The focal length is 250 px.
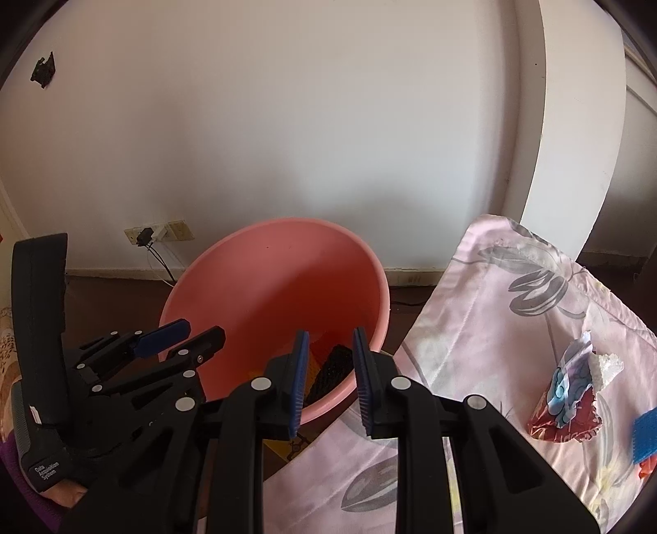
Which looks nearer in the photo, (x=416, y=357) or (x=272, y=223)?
(x=416, y=357)

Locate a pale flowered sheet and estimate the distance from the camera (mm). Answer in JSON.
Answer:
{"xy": [472, 328], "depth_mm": 190}

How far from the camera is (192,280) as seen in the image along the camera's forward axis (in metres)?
0.256

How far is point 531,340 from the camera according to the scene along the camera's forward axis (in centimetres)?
17.0

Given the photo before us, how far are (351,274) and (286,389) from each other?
20.0 centimetres

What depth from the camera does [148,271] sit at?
1.037 meters

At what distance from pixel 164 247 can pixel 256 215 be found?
515mm

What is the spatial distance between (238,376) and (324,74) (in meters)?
0.565

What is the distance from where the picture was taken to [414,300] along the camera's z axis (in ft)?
2.616

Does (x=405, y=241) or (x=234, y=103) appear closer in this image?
(x=234, y=103)

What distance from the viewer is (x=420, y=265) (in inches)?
30.01

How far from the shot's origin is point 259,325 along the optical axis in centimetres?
35.5

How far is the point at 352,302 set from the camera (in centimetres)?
30.9

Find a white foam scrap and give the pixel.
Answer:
(607, 367)

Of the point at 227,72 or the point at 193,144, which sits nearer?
the point at 227,72

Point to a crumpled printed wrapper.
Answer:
(568, 394)

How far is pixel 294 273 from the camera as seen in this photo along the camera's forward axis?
328 millimetres

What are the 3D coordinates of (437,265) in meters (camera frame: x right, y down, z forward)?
(0.339, -0.017, 0.750)

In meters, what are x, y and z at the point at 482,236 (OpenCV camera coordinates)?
(0.177, -0.040, 0.254)

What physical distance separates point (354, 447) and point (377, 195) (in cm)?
56.8
